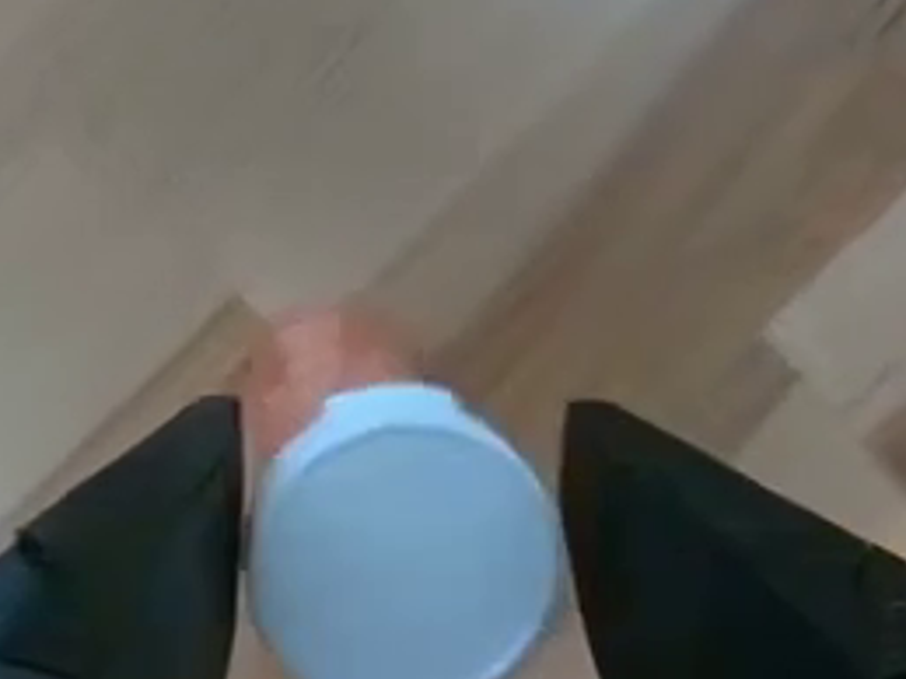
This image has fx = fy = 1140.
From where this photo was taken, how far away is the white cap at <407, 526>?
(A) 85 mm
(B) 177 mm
(A)
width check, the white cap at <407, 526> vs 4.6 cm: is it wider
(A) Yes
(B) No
(B)
